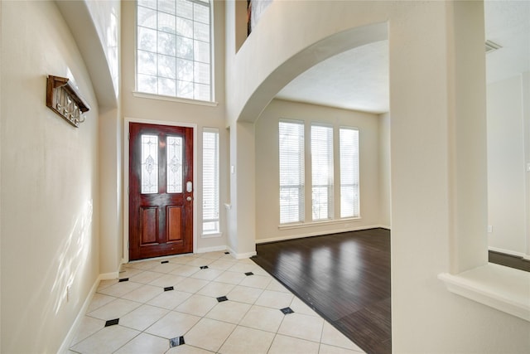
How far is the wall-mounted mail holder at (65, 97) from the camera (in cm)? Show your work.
Endpoints: (46, 77), (90, 109)
Physical size: about 37.0 cm
Size in pixels = sqrt((90 - 46)^2 + (109 - 77)^2) = 54 px
Focal length: about 240 px
Distance from the camera = focal length * physical size / size in pixels = 240 * 37.0 / 54 = 164.4 cm
